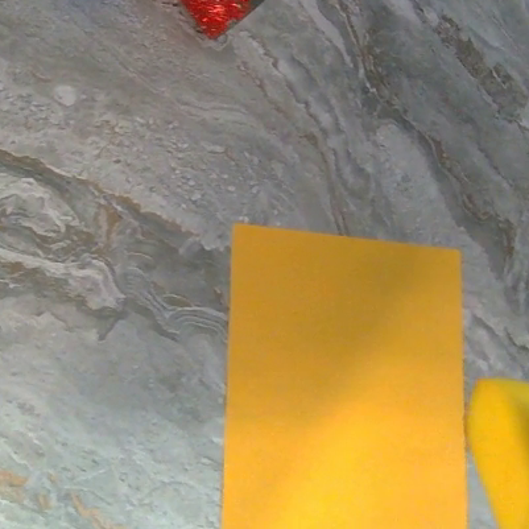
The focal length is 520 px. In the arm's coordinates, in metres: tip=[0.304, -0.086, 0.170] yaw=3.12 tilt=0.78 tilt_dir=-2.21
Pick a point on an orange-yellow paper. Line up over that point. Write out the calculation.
Orange-yellow paper: pixel (344, 372)
Where the gripper would land: (39, 344)
Error right in the image ~ 0.181 m
Error up in the image ~ -0.024 m
Image right, in the arm's axes = (cos(yaw), sin(yaw)) = (cos(3.12), sin(3.12)) = (-1.000, 0.022)
Image up, in the arm's axes = (-sin(yaw), cos(yaw)) = (-0.022, -1.000)
Move = error right * image right + error up * image up = 0.181 * (-1.000, 0.022) + (-0.024) * (-0.022, -1.000) = (-0.180, 0.028) m
Goal = tip + move = (0.304, -0.086) + (-0.180, 0.028) = (0.124, -0.058) m
Length of the move = sqrt((-0.180)**2 + 0.028**2) = 0.182 m
Already lined up (within 0.02 m)? 0.182 >= 0.02, so no
